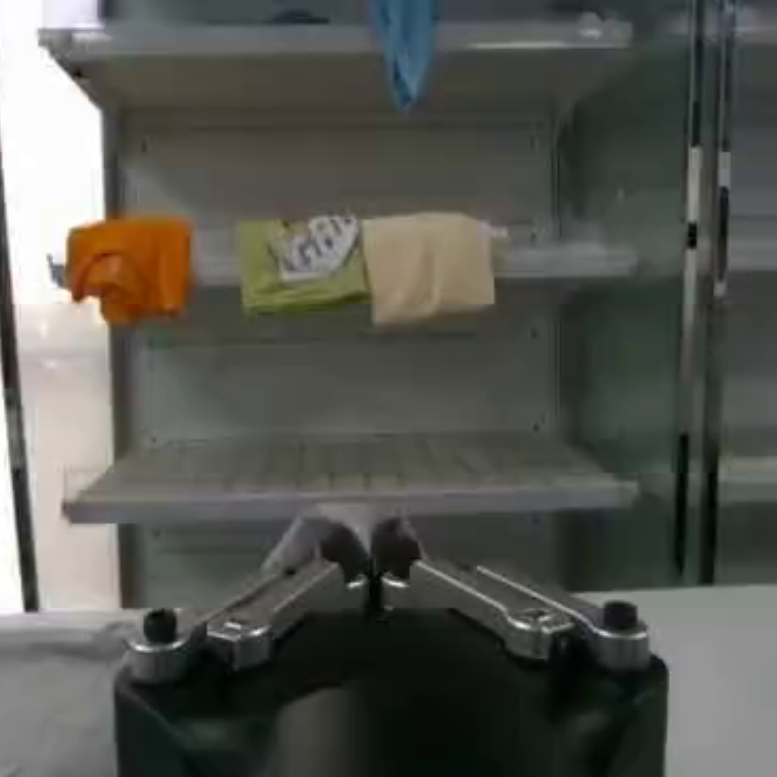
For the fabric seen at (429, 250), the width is 18.4 centimeters.
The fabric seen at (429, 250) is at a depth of 104.7 centimeters.
